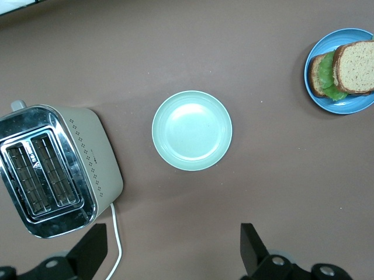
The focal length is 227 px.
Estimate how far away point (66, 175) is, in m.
0.42
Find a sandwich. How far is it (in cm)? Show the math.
Pixel: (350, 67)
Opposite edges: (338, 47), (347, 96)
Span in pixels = √((347 - 338)² + (96 - 47)²) = 50 px
Actual span ≈ 11.1 cm
Depth = focal length × actual span / span in pixels = 227 × 11.1 / 50 = 50.4 cm
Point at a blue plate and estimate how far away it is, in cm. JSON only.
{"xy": [350, 105], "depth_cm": 55.2}
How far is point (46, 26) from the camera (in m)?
0.56
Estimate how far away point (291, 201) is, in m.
0.60
